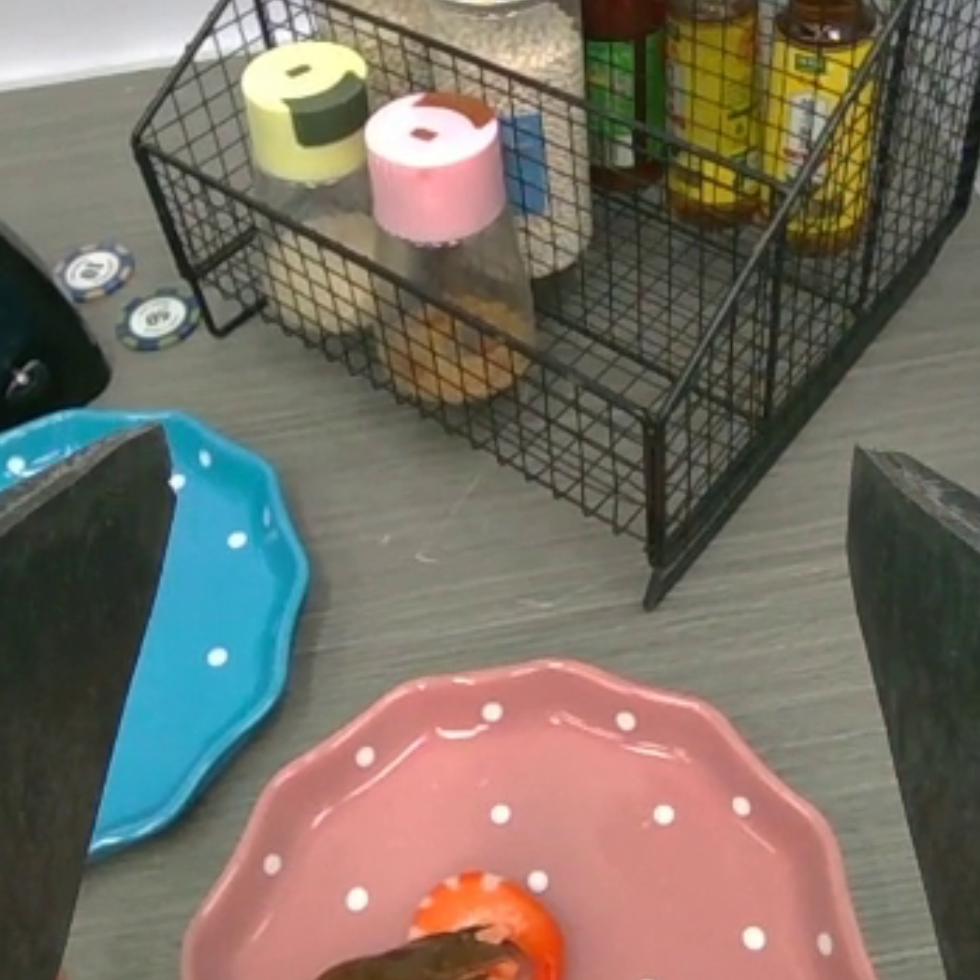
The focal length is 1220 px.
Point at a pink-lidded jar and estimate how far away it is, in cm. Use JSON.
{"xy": [433, 237], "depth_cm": 42.2}
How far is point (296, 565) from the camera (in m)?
0.442
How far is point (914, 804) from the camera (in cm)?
12.3
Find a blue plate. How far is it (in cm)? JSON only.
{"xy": [209, 680], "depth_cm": 43.0}
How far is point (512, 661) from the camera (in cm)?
43.4
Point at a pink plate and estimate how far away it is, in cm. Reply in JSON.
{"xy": [548, 776], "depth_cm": 39.3}
